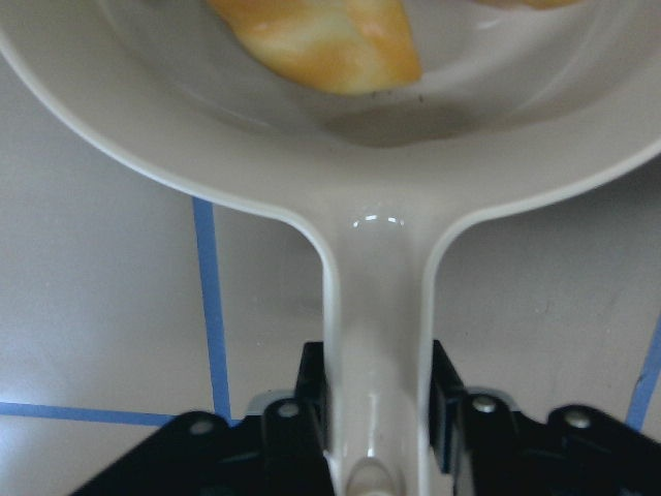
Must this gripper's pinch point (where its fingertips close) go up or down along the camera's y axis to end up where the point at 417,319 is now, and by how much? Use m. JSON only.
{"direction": "up", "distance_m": 0.018}

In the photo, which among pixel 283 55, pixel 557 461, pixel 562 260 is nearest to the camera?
pixel 557 461

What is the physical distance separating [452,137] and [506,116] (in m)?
0.021

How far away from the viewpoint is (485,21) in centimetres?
17.5

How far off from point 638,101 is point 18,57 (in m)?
0.174

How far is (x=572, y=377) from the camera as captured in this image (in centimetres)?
26.4

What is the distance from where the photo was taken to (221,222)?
24.2 cm

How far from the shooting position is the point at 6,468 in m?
0.319

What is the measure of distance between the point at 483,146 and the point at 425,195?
3.5 cm

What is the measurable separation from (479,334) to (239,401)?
0.144 metres

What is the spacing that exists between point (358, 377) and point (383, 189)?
0.057m

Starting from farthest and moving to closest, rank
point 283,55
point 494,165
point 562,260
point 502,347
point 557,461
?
point 502,347, point 562,260, point 283,55, point 494,165, point 557,461

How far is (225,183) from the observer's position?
14.0 cm

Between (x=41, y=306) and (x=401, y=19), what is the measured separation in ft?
0.787

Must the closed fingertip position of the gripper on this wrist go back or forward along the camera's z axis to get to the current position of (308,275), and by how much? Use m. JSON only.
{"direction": "forward", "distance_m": 0.091}

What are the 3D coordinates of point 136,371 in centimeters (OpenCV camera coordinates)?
(-11.7, 7.3, 28.1)

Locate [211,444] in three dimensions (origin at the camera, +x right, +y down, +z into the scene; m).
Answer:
(-0.027, 0.042, 0.101)

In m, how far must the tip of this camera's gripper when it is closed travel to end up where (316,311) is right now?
0.102

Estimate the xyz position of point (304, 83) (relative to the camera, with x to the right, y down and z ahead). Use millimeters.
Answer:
(-13, -60, 178)

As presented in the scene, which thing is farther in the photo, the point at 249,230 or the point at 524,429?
the point at 249,230

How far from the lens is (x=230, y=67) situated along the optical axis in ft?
0.590

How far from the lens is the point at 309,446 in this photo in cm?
9.3

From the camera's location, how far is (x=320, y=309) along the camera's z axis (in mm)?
257

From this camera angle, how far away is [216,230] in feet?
0.798

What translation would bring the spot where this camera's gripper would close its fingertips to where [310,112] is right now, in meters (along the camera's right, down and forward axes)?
(-0.022, -0.090, 0.024)

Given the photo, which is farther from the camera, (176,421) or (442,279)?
(442,279)

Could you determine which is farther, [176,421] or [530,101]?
[530,101]
